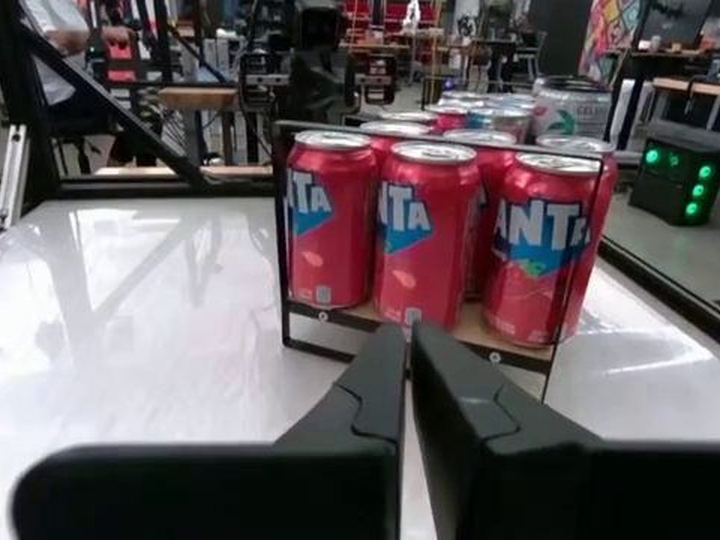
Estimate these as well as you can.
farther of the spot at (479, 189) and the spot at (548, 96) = spot at (548, 96)
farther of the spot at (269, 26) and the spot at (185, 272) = spot at (269, 26)
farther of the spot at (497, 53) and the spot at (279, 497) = spot at (497, 53)
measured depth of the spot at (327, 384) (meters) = 0.336
